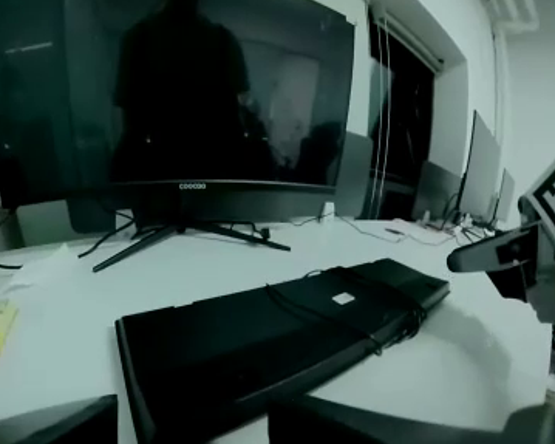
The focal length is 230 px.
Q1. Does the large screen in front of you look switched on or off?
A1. Switched off

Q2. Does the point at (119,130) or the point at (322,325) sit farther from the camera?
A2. The point at (119,130) lies farther out.

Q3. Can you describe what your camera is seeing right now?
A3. I see a white desk with a large monitor on a stand and a long black object, likely an upturned keyboard, with a cable lying across it.

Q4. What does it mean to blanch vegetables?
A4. Boil briefly, then chill in ice water

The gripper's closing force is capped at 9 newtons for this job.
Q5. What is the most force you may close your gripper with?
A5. I may close my gripper with at most 9 newtons.

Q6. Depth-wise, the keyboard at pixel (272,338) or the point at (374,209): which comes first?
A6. That would be the keyboard at pixel (272,338).

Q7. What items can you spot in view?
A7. Monitors, a black keyboard-like object, cables, paper, a white desk, a window

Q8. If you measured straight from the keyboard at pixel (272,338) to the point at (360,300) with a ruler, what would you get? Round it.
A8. Somewhere around 5 inches.

